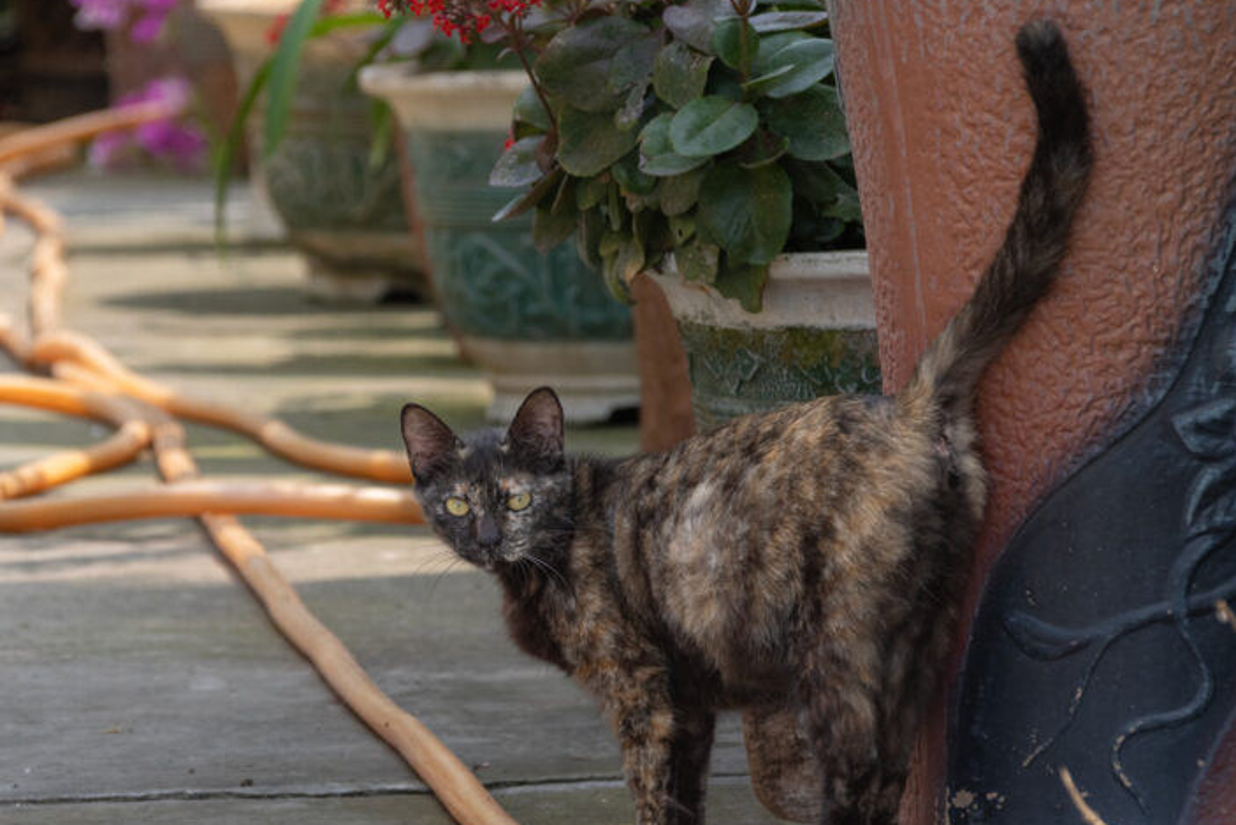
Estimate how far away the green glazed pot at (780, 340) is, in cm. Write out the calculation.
Edges: (683, 349), (874, 305)
True size ≈ 29.1 cm
Apparent size = √((874 − 683)² + (349 − 305)²) = 196 px
Focal length ≈ 3900 px
Depth = focal length × true size ÷ apparent size = 3900 × 29.1 ÷ 196 = 579.0 cm
